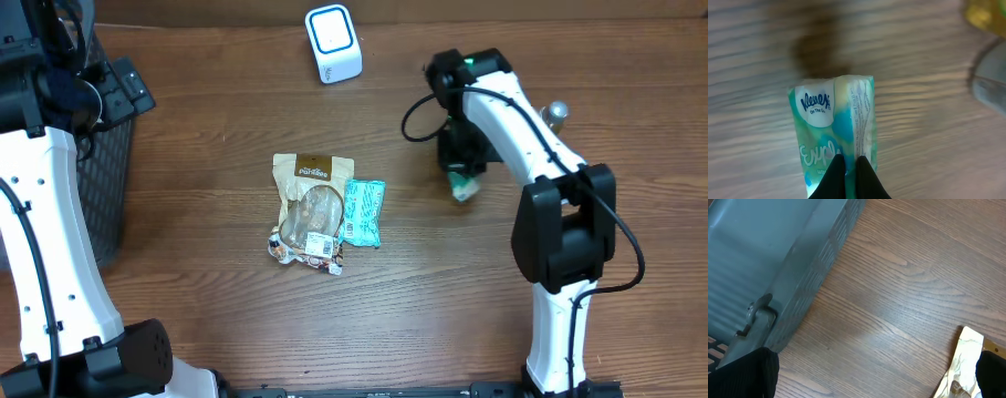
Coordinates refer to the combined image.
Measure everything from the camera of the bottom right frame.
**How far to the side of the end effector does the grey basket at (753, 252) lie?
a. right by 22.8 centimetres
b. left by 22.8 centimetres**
b. left by 22.8 centimetres

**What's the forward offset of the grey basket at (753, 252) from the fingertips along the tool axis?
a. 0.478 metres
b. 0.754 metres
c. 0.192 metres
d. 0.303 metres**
d. 0.303 metres

